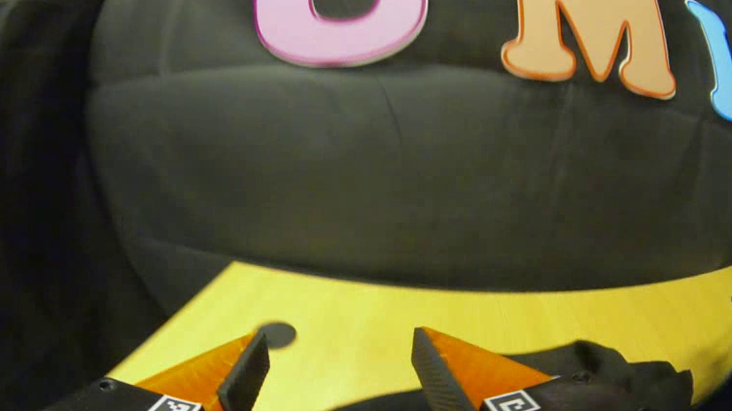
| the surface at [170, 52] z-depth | 40.4 cm |
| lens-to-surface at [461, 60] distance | 33.3 cm |
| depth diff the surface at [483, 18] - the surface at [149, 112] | -15.0 cm |
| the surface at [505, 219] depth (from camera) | 40.4 cm |
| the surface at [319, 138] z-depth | 41.1 cm |
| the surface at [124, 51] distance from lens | 41.0 cm |
